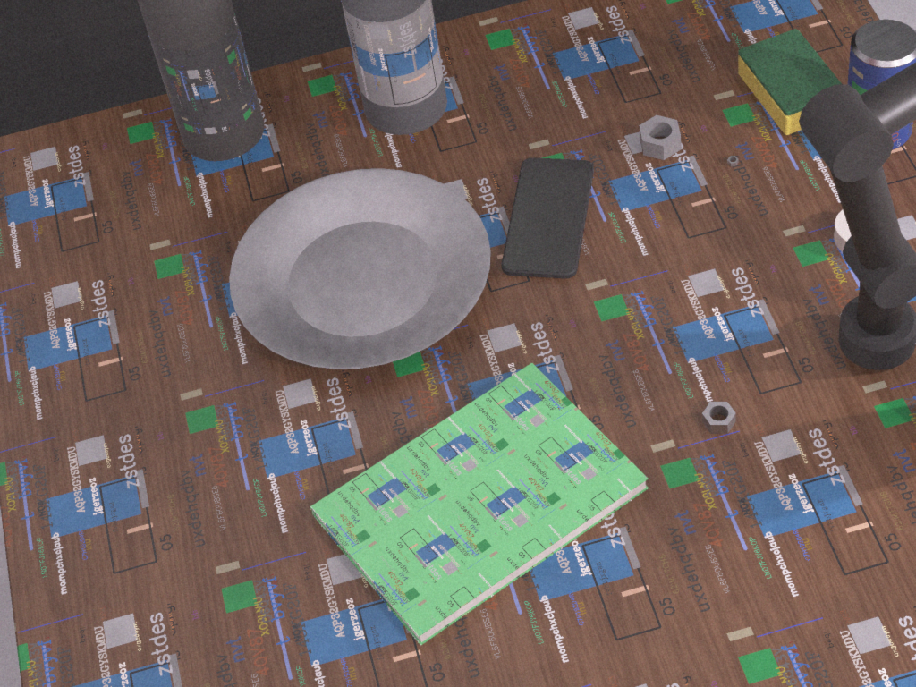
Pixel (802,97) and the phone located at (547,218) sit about 0.3 metres from each other.
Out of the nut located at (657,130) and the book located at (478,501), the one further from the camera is the nut.
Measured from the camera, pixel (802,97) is 1.8 metres away.
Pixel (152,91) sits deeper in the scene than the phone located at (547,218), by 0.6 metres.
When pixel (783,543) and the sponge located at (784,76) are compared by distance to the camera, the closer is pixel (783,543).
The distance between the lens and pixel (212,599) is 1.6 metres.
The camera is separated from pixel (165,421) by 1.7 metres.
